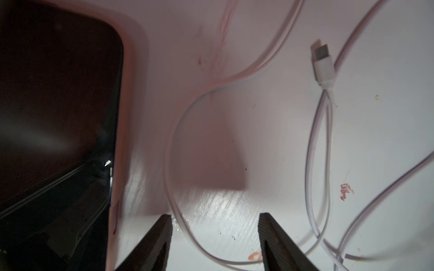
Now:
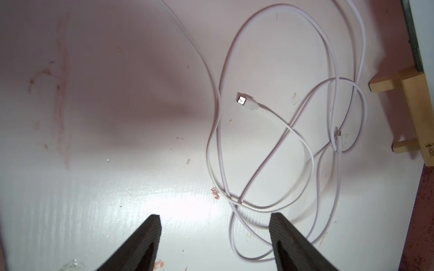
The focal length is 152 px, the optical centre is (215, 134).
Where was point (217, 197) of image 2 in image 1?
[343, 198]
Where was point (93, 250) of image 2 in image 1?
[202, 211]
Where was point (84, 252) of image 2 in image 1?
[194, 210]
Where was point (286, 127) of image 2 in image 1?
out of view
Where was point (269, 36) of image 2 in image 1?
out of view
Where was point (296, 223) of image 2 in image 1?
[411, 266]
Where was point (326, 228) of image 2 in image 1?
out of view
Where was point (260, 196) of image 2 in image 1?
[388, 215]
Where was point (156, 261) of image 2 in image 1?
[256, 250]
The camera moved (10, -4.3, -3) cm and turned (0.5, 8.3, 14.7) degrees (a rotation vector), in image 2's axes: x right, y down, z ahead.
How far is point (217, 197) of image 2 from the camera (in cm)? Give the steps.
Same point in image 1: (343, 198)
Lens distortion: small
With the camera's turn undone = (343, 198) rotated by (-0.5, -8.3, -14.7) degrees = (320, 164)
Shift in x = 320 - 217 = 103 px
Pixels from centre = 320 - 215 = 105 px
Depth = (focal length * move right - pixels from centre * move ahead) / shift = (152 * 10 - 105 * (-3)) / 103 = (1520 - (-315)) / 103 = 1835 / 103 = 17.8 cm
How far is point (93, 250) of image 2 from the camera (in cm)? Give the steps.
Same point in image 1: (202, 211)
Lens distortion: small, but non-square pixels can throw off triangulation
Estimated depth: about 13.8 cm
